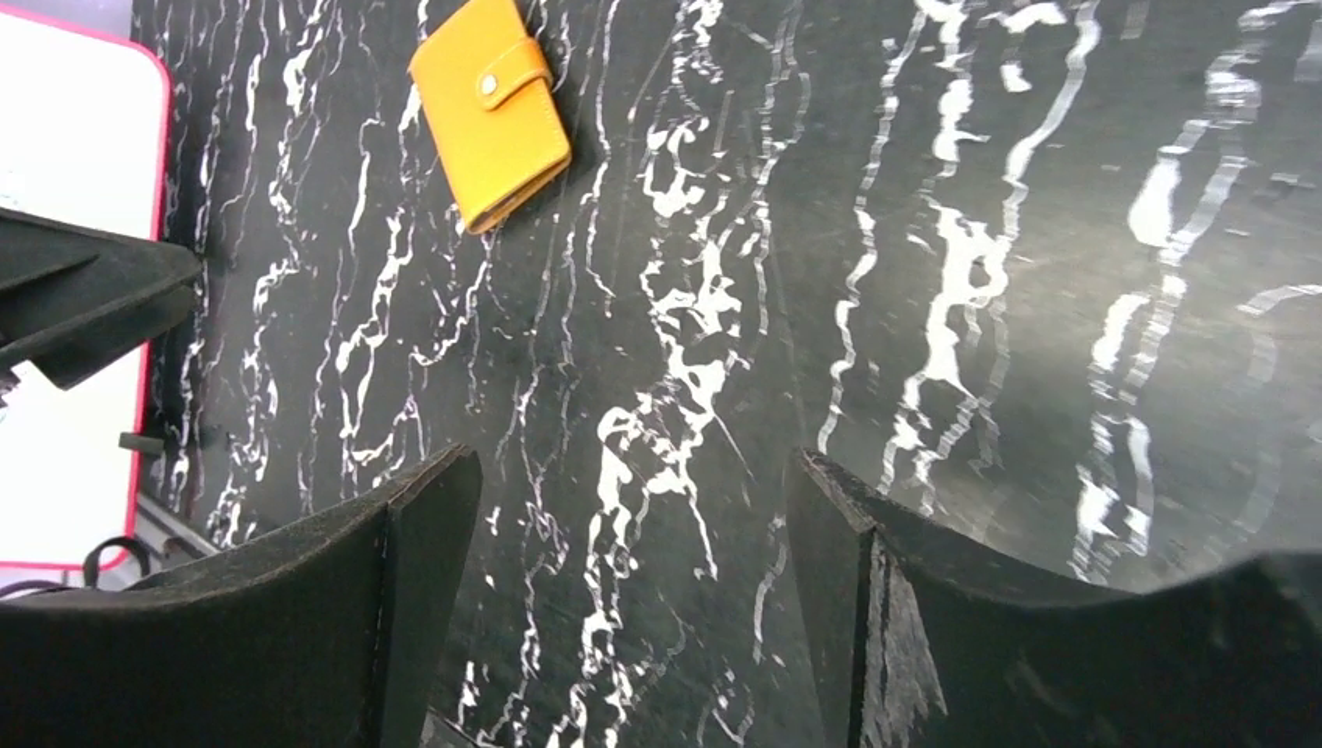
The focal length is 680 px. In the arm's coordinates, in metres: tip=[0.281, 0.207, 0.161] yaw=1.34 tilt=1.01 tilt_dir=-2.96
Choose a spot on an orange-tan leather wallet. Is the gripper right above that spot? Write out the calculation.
Orange-tan leather wallet: pixel (479, 70)
Spot straight below the gripper: (831, 427)
Gap right in the image: about -0.171 m
Gap up in the image: about 0.179 m
Image right, in the arm's axes = (cos(yaw), sin(yaw)) = (cos(1.34), sin(1.34)) = (0.229, 0.973)
Image up, in the arm's axes = (-sin(yaw), cos(yaw)) = (-0.973, 0.229)
Move = gap right * image right + gap up * image up = -0.171 * (0.229, 0.973) + 0.179 * (-0.973, 0.229) = (-0.213, -0.125) m
Goal = tip + move = (0.281, 0.207) + (-0.213, -0.125) = (0.068, 0.082) m
Distance to move = sqrt((-0.213)^2 + (-0.125)^2) = 0.247 m
Lined up (within 0.02 m)? 0.247 >= 0.02, so no
